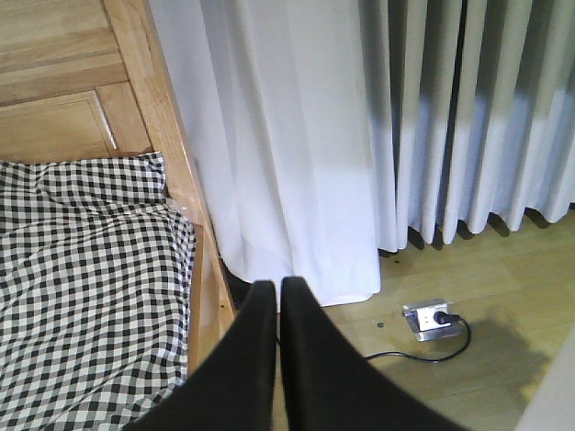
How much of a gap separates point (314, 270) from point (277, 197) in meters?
0.23

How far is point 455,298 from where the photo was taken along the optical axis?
1304mm

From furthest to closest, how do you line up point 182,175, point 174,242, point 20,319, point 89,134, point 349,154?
point 349,154, point 182,175, point 89,134, point 174,242, point 20,319

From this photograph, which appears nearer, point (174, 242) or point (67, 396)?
point (67, 396)

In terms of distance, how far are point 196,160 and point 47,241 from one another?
1.216 feet

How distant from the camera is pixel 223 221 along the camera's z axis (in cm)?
109.3

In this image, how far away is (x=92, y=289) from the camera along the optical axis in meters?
0.71

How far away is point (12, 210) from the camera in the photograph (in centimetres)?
79.9

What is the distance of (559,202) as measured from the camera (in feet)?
4.64

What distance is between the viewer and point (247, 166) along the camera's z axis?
1.05m

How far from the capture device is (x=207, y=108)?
1.00 m

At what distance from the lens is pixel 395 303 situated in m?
1.31

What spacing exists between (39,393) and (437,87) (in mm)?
1032

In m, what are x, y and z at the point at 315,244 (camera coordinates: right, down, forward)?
(0.070, 0.073, 1.146)

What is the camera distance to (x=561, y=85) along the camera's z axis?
1218 millimetres

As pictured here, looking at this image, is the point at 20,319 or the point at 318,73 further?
the point at 318,73

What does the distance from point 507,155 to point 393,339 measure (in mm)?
617

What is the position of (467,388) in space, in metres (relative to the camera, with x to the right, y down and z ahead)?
(0.418, 0.400, 1.100)

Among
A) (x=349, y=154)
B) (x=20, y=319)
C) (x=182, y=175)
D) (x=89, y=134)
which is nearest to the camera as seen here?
(x=20, y=319)

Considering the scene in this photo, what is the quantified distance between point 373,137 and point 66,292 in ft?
2.60

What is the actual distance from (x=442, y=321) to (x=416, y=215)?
0.33 meters

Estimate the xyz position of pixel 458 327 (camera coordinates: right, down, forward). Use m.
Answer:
(0.445, 0.291, 1.223)

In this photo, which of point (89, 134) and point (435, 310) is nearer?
point (89, 134)
